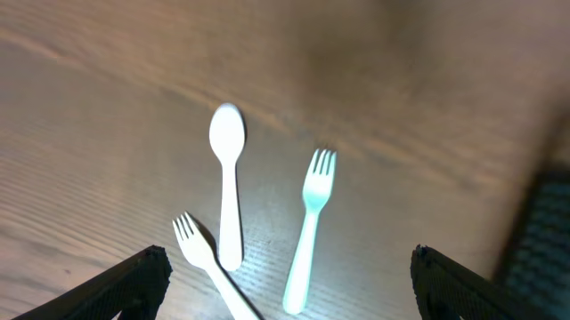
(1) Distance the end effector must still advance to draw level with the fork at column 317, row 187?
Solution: 6.4 in
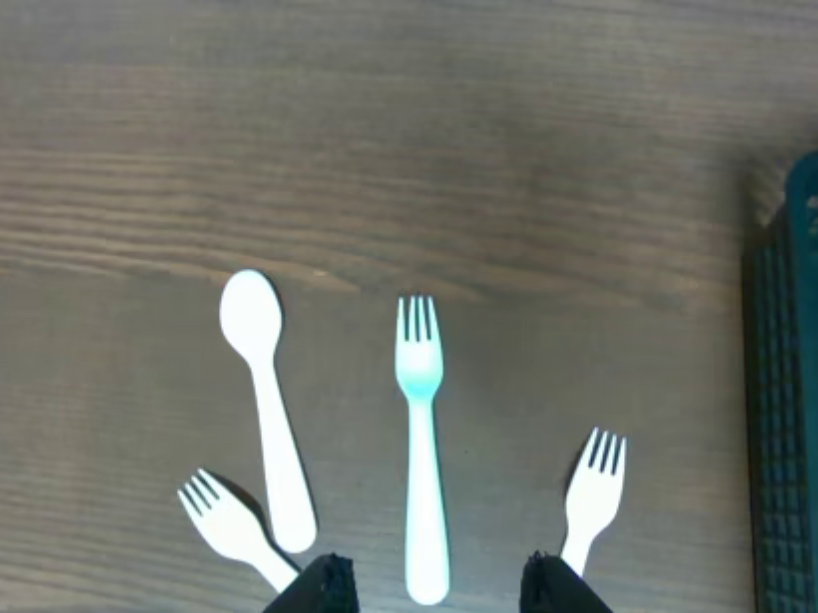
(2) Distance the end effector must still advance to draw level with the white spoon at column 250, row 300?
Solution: 10.8 in
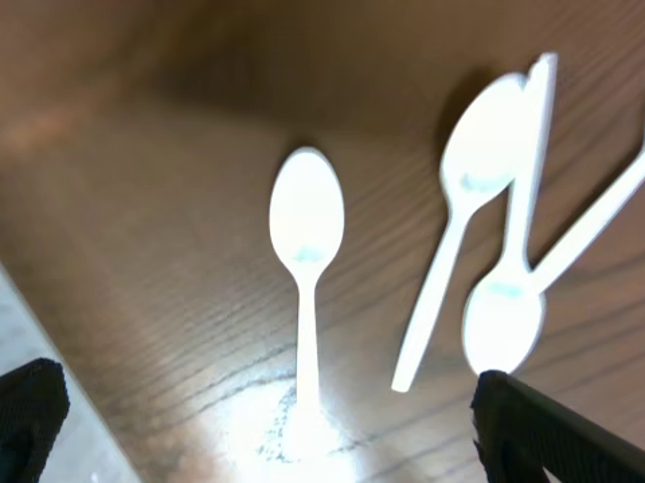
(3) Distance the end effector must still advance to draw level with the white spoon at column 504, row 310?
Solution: 5.0 in
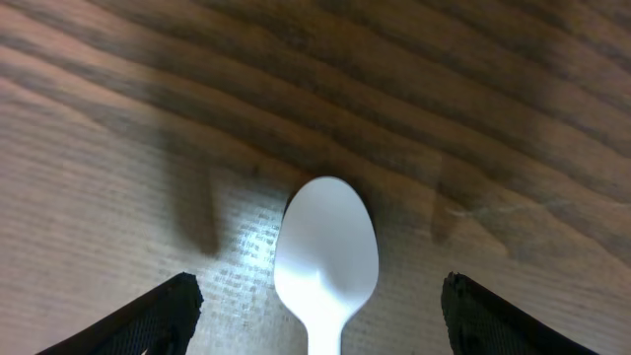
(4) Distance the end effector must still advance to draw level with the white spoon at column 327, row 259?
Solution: 0.3 in
